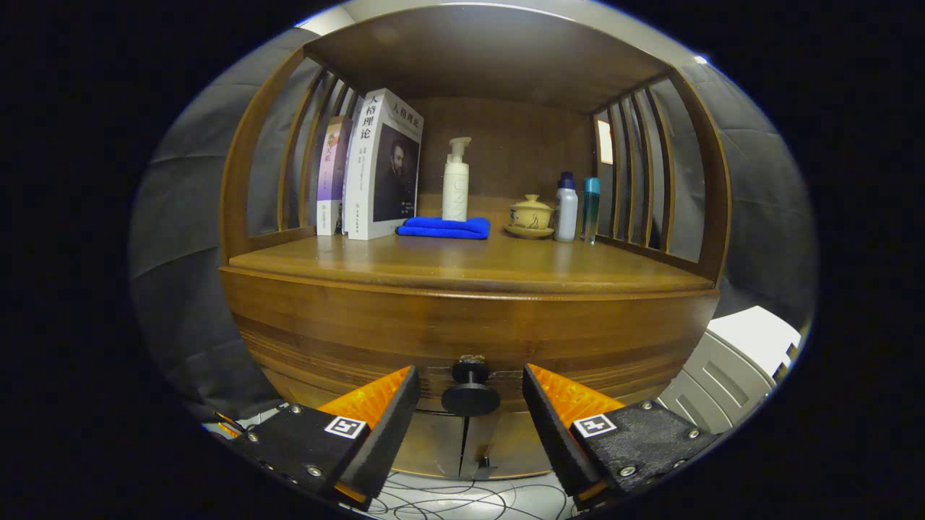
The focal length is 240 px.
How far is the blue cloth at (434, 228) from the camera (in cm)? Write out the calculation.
Physical span ≈ 13.7 cm
Opposite edges: (397, 228), (489, 228)
Apparent span = 489 - 397 = 92 px
Depth = focal length × physical span / apparent span = 240 × 13.7 / 92 = 35.7 cm
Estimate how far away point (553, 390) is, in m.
0.104
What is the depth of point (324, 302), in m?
0.148
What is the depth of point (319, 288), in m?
0.143
